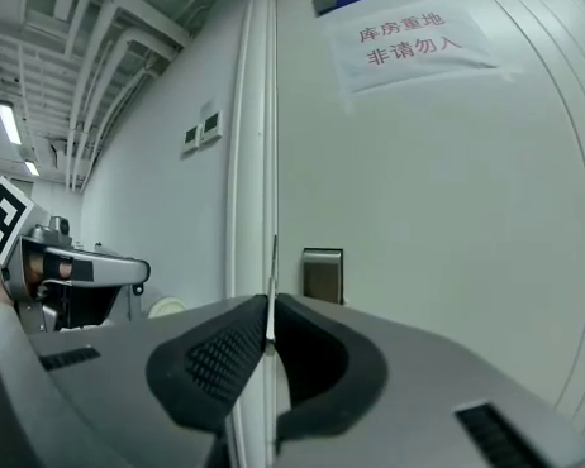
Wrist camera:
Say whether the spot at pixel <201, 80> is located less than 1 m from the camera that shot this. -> yes
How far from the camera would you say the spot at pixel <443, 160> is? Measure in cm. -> approx. 23.8 cm
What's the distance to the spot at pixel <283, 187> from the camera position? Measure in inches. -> approx. 14.7 in
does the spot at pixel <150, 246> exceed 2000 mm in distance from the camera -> no
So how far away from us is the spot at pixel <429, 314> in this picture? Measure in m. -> approx. 0.253 m
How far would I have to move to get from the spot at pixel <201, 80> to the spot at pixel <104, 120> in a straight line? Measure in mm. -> approx. 1698 mm
